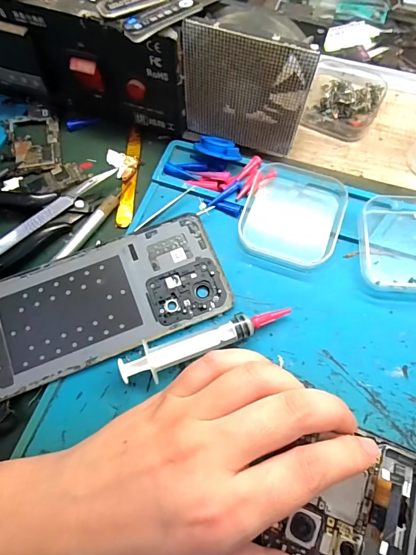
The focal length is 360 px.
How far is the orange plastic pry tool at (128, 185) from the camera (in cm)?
26.5
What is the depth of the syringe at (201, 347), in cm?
21.2
